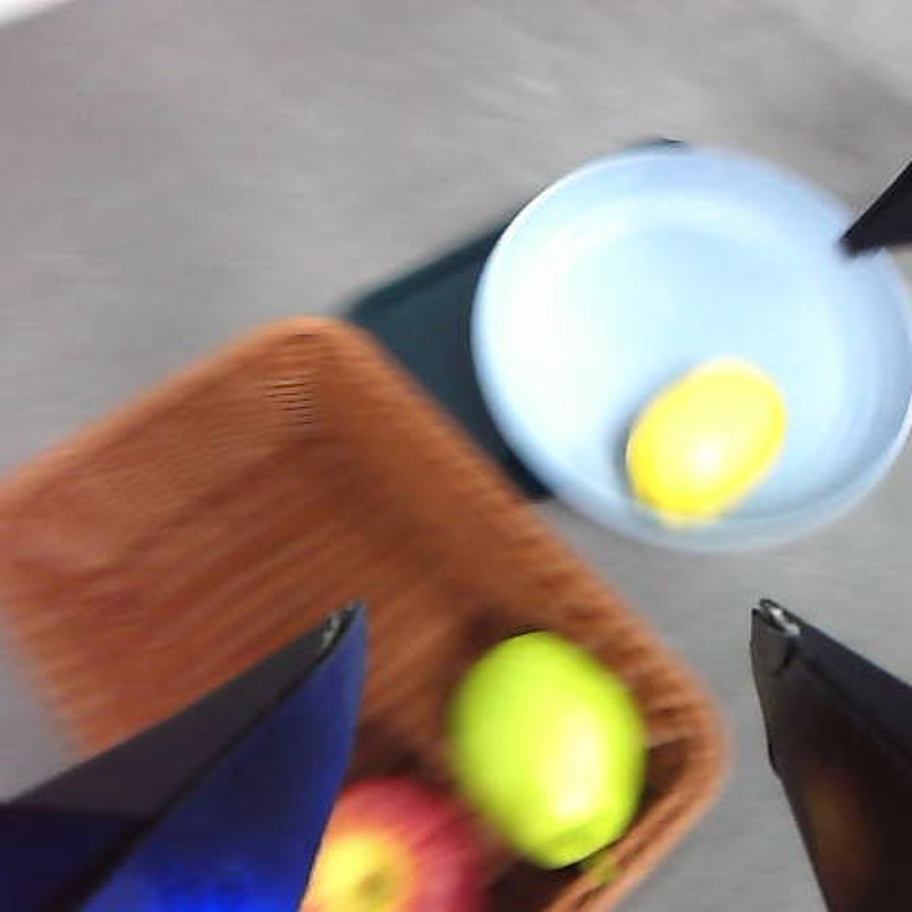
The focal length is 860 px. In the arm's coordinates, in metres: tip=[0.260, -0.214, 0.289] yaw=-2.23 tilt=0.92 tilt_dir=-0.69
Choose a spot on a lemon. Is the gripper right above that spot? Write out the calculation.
Lemon: pixel (705, 441)
Where the gripper would land: (541, 844)
Error right in the picture ≈ 0.077 m
Error up in the picture ≈ 0.173 m
Picture right, in the arm's axes = (cos(yaw), sin(yaw)) = (cos(-2.23), sin(-2.23)) = (-0.612, -0.790)
Picture up, in the arm's axes = (-sin(yaw), cos(yaw)) = (0.790, -0.612)
Move = error right * picture right + error up * picture up = 0.077 * (-0.612, -0.790) + 0.173 * (0.790, -0.612) = (0.090, -0.167) m
Target = tip + move = (0.260, -0.214) + (0.090, -0.167) = (0.350, -0.381) m
Distance to move = sqrt(0.090^2 + (-0.167)^2) = 0.190 m
Lined up (within 0.02 m)? 0.190 >= 0.02, so no
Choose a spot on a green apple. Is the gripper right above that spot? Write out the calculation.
Green apple: pixel (550, 741)
Where the gripper would land: (541, 844)
Error right in the picture ≈ 0.003 m
Error up in the picture ≈ 0.033 m
Picture right, in the arm's axes = (cos(yaw), sin(yaw)) = (cos(-2.23), sin(-2.23)) = (-0.612, -0.790)
Picture up, in the arm's axes = (-sin(yaw), cos(yaw)) = (0.790, -0.612)
Move = error right * picture right + error up * picture up = 0.003 * (-0.612, -0.790) + 0.033 * (0.790, -0.612) = (0.024, -0.023) m
Target = tip + move = (0.260, -0.214) + (0.024, -0.023) = (0.284, -0.237) m
Distance to move = sqrt(0.024^2 + (-0.023)^2) = 0.033 m
Lined up (within 0.02 m)? 0.033 >= 0.02, so no
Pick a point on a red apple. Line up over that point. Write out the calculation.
Red apple: pixel (401, 846)
Where the gripper would land: (541, 844)
Error right in the picture ≈ -0.049 m
Error up in the picture ≈ -0.001 m
Picture right, in the arm's axes = (cos(yaw), sin(yaw)) = (cos(-2.23), sin(-2.23)) = (-0.612, -0.790)
Picture up, in the arm's axes = (-sin(yaw), cos(yaw)) = (0.790, -0.612)
Move = error right * picture right + error up * picture up = -0.049 * (-0.612, -0.790) + (-0.001) * (0.790, -0.612) = (0.029, 0.039) m
Target = tip + move = (0.260, -0.214) + (0.029, 0.039) = (0.289, -0.175) m
Distance to move = sqrt(0.029^2 + 0.039^2) = 0.049 m
Lined up to begin with (within 0.02 m)? 0.049 >= 0.02, so no
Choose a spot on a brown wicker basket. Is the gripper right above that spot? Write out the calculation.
Brown wicker basket: pixel (287, 483)
Where the gripper would land: (541, 844)
Error right in the picture ≈ -0.130 m
Error up in the picture ≈ 0.178 m
Picture right, in the arm's axes = (cos(yaw), sin(yaw)) = (cos(-2.23), sin(-2.23)) = (-0.612, -0.790)
Picture up, in the arm's axes = (-sin(yaw), cos(yaw)) = (0.790, -0.612)
Move = error right * picture right + error up * picture up = -0.130 * (-0.612, -0.790) + 0.178 * (0.790, -0.612) = (0.220, -0.006) m
Target = tip + move = (0.260, -0.214) + (0.220, -0.006) = (0.480, -0.220) m
Distance to move = sqrt(0.220^2 + (-0.006)^2) = 0.220 m
Lined up (within 0.02 m)? 0.220 >= 0.02, so no
